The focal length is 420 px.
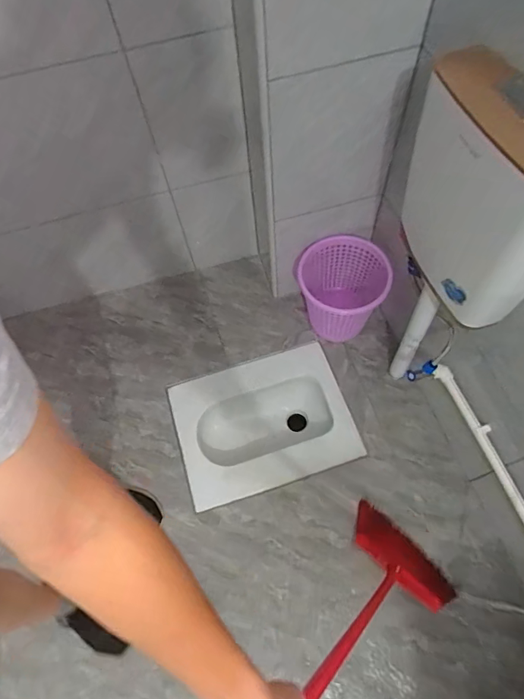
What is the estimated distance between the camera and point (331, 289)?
4.773ft

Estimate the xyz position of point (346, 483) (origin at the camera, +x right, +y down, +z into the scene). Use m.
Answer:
(0.254, 0.402, 1.275)

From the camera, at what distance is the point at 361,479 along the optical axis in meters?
1.273

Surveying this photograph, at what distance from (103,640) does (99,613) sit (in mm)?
929

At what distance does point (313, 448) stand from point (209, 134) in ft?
3.185

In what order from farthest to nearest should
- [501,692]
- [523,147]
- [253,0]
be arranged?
[501,692]
[253,0]
[523,147]

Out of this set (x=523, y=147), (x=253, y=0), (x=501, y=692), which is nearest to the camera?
(x=523, y=147)

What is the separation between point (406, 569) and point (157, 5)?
1.619 meters

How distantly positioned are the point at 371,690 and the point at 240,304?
1.181 metres

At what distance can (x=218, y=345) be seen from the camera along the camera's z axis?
150.8cm

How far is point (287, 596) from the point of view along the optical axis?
114.4cm

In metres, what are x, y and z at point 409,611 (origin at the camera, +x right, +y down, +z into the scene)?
(0.384, 0.685, 1.108)

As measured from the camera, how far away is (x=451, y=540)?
1180 millimetres

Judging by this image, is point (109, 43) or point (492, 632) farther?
point (492, 632)

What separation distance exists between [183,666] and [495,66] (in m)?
0.868

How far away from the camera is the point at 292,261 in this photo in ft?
4.577

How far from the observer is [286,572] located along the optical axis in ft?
3.833

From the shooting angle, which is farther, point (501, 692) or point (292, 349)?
point (292, 349)

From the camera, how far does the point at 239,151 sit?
1210 millimetres

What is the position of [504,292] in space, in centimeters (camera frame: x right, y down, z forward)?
(44.0, -10.4, 76.9)

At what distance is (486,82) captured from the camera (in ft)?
2.163

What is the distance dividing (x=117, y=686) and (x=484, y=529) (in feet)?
3.415
